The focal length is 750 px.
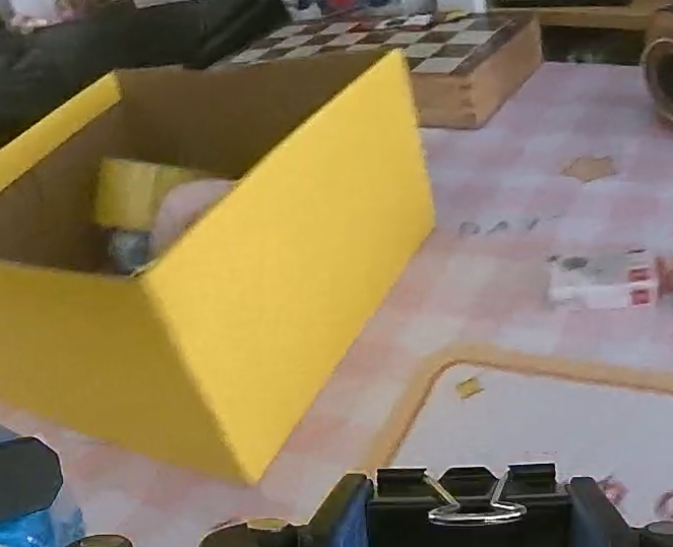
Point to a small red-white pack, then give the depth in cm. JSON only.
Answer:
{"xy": [600, 280], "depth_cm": 35.4}

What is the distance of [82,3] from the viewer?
107.8 cm

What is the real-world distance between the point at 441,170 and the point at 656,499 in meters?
0.296

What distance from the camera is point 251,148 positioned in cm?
48.1

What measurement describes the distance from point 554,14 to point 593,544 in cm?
60.6

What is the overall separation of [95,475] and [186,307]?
13.3 cm

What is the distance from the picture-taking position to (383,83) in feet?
1.252

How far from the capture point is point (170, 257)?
0.269 metres

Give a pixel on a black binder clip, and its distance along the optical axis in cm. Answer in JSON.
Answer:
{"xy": [468, 529], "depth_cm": 11.6}

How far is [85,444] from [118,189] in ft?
0.533

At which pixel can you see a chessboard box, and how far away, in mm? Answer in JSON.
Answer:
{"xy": [452, 56], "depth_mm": 559}

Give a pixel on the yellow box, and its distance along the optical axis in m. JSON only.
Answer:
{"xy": [249, 290], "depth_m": 0.311}

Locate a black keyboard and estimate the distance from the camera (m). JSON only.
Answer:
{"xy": [15, 97], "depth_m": 0.854}

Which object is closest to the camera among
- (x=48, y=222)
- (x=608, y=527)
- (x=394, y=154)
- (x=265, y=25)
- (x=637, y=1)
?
(x=608, y=527)

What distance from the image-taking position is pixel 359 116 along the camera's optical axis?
1.208 ft

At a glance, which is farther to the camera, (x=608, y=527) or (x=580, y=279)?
(x=580, y=279)

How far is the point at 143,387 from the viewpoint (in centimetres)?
30.9

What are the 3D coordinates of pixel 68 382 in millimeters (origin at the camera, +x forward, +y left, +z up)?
(346, 129, -50)

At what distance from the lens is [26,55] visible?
3.107 feet

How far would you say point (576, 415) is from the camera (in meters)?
0.309

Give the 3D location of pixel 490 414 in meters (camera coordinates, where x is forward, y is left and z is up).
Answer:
(0.323, -0.066, -0.061)

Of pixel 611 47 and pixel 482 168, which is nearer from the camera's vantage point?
pixel 482 168
